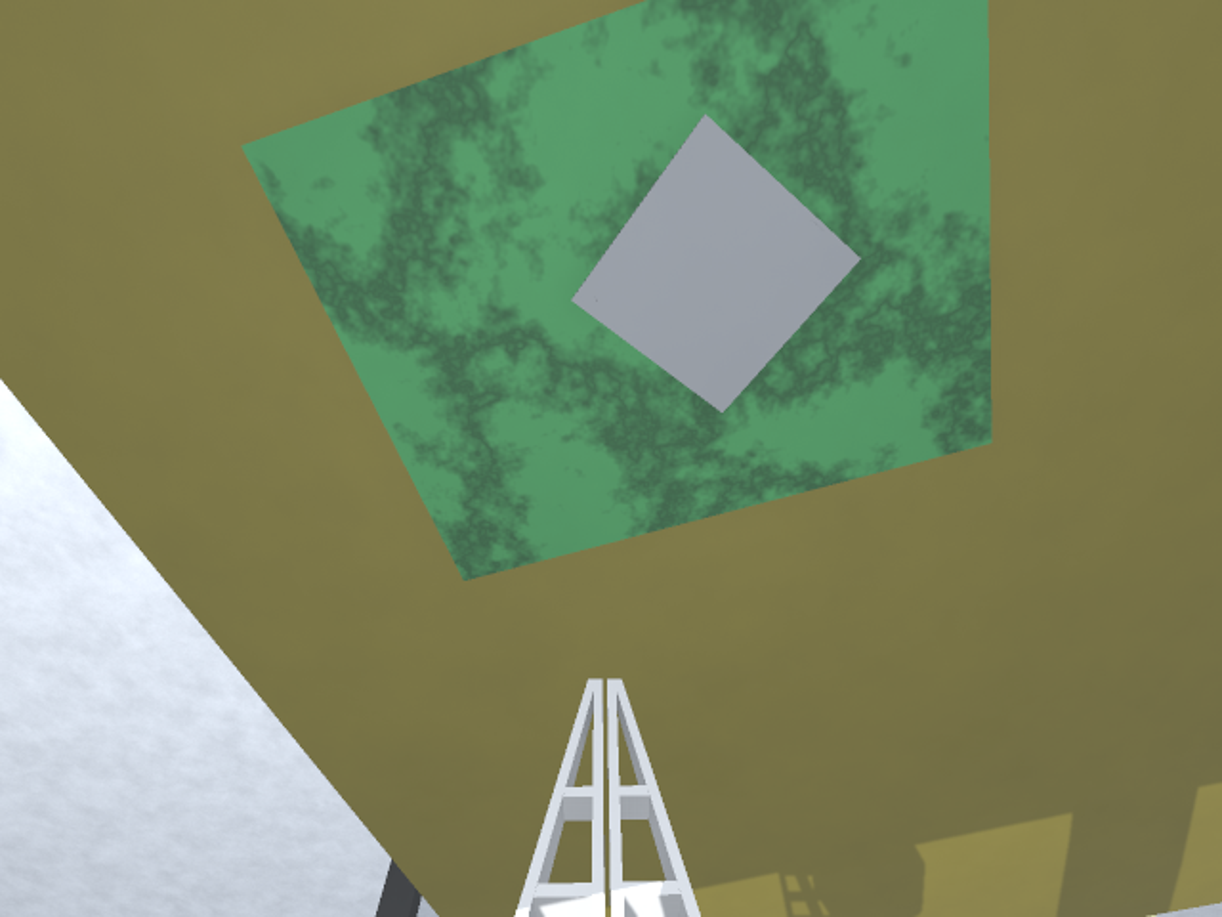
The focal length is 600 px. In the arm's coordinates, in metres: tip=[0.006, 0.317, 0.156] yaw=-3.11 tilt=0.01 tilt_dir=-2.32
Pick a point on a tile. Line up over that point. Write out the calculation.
Tile: at (715, 268)
Going straight down, the gripper lands at: (598, 391)
Gap right in the picture ≈ 0.051 m
Gap up in the picture ≈ 0.056 m
Picture right, in the arm's axes = (cos(yaw), sin(yaw)) = (cos(-3.11), sin(-3.11)) = (-1.000, -0.032)
Picture up, in the arm's axes = (-sin(yaw), cos(yaw)) = (0.032, -1.000)
Move = gap right * picture right + gap up * picture up = 0.051 * (-1.000, -0.032) + 0.056 * (0.032, -1.000) = (-0.049, -0.058) m
Goal = tip + move = (0.006, 0.317) + (-0.049, -0.058) = (-0.043, 0.259) m
Distance to move = sqrt((-0.049)^2 + (-0.058)^2) = 0.076 m
Already lined up (within 0.02 m)? 0.076 >= 0.02, so no
